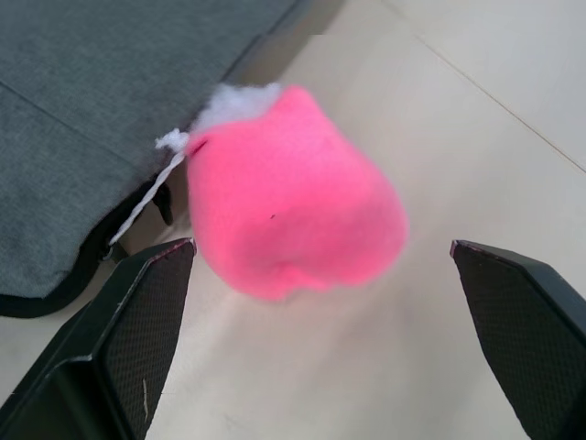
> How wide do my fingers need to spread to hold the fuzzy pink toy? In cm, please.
8.9
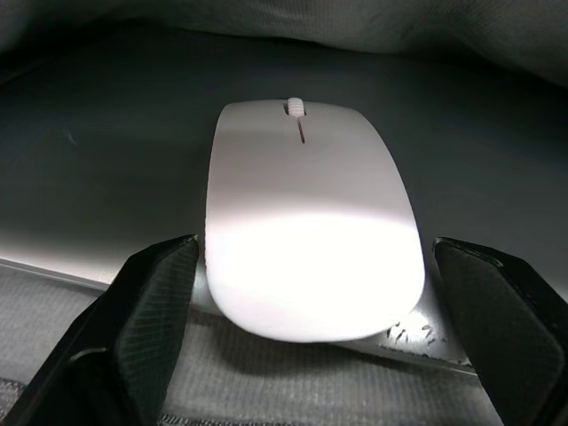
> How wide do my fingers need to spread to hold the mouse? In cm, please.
5.5
